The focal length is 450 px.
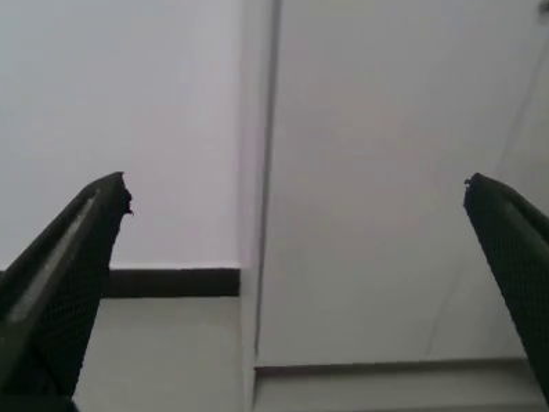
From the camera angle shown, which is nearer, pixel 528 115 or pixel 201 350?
pixel 528 115

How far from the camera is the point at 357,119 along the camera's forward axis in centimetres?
35.5

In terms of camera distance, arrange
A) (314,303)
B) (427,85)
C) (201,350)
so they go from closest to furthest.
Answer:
1. (427,85)
2. (314,303)
3. (201,350)

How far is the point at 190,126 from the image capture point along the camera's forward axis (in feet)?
1.904

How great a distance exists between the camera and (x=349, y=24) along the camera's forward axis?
31.2 cm

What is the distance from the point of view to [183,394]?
61.1cm

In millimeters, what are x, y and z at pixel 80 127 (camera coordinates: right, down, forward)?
(-248, -100, 567)

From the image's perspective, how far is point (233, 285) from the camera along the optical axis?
0.730 m

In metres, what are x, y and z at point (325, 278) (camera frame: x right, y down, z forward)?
(0.050, 0.072, 0.450)

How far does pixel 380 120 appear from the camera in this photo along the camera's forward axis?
0.357 meters

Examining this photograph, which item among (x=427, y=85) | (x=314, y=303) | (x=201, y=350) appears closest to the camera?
(x=427, y=85)

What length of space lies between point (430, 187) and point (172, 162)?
347 millimetres

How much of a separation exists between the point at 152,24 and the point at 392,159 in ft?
1.055

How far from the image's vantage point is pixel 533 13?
32.6cm

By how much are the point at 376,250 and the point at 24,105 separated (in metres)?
0.453

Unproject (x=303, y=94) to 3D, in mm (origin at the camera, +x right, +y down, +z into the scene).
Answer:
(21, -83, 337)

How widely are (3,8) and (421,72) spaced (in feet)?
1.481

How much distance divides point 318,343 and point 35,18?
1.592 feet

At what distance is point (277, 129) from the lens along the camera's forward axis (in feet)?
1.149

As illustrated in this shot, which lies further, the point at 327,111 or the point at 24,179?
the point at 24,179

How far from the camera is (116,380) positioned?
2.021ft

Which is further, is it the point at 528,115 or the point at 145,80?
the point at 145,80

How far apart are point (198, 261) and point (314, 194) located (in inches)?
14.36
